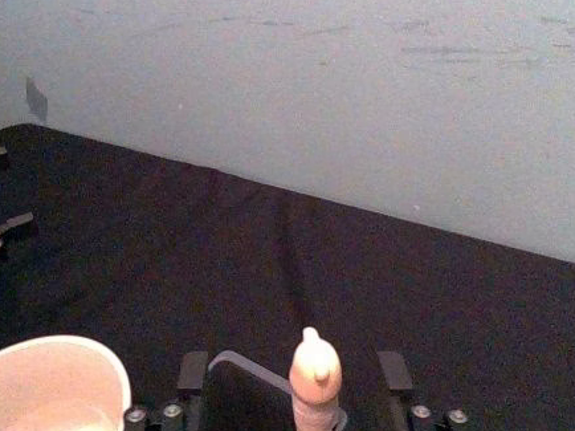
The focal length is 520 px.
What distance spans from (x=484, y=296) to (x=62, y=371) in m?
0.30

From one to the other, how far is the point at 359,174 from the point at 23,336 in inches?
12.92

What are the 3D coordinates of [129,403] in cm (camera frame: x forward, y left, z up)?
(27.5, 8.4, -10.0)

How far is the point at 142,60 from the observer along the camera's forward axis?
1.941ft

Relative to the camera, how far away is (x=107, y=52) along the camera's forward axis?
0.62 meters

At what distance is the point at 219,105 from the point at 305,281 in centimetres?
23.1

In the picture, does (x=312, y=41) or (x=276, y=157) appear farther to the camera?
(x=276, y=157)

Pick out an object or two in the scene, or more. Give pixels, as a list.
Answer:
- holder (245, 418)

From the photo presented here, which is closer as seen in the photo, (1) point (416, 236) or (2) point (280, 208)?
(1) point (416, 236)

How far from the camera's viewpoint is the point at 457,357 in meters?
0.36

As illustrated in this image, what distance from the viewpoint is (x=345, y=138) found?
1.591 feet

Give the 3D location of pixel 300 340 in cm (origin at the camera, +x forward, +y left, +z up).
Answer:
(38.3, -0.9, -9.1)

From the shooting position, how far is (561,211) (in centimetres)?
40.3

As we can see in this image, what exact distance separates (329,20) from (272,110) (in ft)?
0.39

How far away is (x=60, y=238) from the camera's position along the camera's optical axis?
0.54m

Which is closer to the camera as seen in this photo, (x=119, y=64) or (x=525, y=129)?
(x=525, y=129)

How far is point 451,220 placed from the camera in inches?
18.40

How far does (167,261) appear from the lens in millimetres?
481
